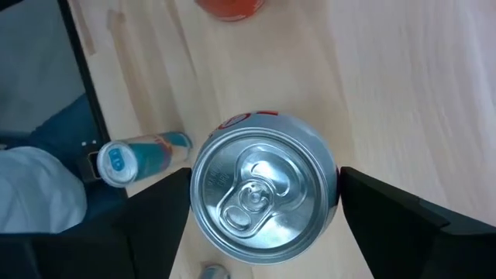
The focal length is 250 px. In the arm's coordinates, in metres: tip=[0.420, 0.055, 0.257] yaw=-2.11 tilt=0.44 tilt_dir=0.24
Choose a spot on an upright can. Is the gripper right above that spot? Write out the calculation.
Upright can: pixel (263, 197)
Spot straight below the gripper: (271, 181)
Gap right in the picture ≈ 0.000 m
Gap up in the picture ≈ -0.004 m
Picture right, in the arm's axes = (cos(yaw), sin(yaw)) = (cos(-2.11), sin(-2.11)) = (-0.513, -0.858)
Picture up, in the arm's axes = (-sin(yaw), cos(yaw)) = (0.858, -0.513)
Move = gap right * picture right + gap up * picture up = 0.000 * (-0.513, -0.858) + (-0.004) * (0.858, -0.513) = (-0.003, 0.002) m
Goal = tip + move = (0.420, 0.055) + (-0.003, 0.002) = (0.417, 0.057) m
Distance to move = sqrt((-0.003)^2 + 0.002^2) = 0.004 m
Lined up (within 0.02 m)? 0.004 < 0.02, so yes
